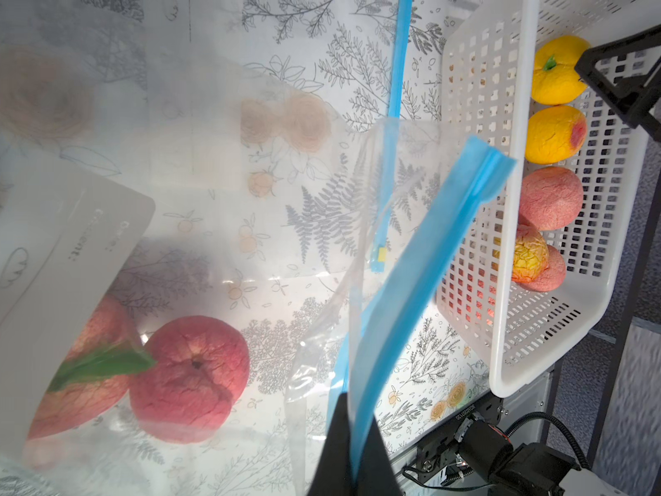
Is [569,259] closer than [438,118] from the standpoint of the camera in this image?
No

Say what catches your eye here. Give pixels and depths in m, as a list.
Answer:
- bag (321,331): 0.266 m

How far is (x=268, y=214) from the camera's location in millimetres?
219

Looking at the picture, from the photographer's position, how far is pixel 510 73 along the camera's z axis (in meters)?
0.189

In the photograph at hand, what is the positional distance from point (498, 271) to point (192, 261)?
0.775ft

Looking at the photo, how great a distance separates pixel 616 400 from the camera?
1.603 feet

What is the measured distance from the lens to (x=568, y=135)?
0.291 meters

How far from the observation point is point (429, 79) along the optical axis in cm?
26.2

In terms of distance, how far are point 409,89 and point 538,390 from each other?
0.632 m

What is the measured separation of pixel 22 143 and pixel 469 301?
33.1cm

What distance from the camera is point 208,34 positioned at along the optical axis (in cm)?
17.7

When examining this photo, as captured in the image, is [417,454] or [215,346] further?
[417,454]

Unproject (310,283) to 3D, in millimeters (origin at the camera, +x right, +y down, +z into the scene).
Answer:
(-17, 29, 249)

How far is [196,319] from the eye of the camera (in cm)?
19.4

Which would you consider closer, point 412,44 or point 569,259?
point 412,44

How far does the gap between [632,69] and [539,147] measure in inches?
4.49

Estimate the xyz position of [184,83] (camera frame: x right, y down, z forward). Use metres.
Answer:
(-0.089, -0.095, 0.177)

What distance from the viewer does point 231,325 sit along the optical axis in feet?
0.736
